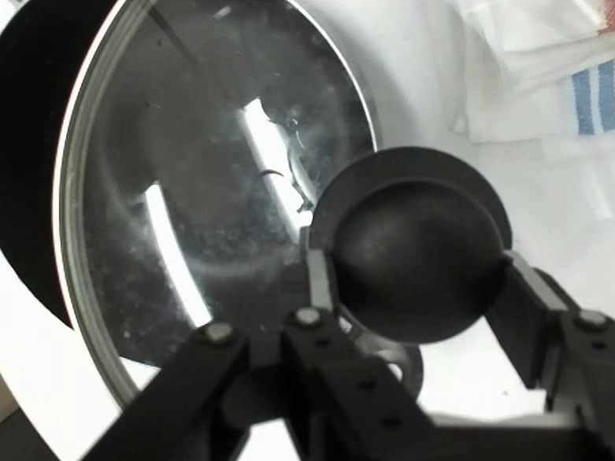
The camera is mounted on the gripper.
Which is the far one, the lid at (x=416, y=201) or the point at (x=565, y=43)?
point at (x=565, y=43)
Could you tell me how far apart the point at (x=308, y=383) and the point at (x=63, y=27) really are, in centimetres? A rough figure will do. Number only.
32
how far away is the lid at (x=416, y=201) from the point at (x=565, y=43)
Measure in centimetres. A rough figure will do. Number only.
23
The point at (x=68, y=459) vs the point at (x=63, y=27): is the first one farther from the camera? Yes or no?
yes
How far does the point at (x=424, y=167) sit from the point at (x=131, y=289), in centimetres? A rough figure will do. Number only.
14
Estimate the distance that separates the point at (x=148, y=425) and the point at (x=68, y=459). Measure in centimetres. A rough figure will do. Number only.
54
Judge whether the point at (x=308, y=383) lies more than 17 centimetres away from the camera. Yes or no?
no
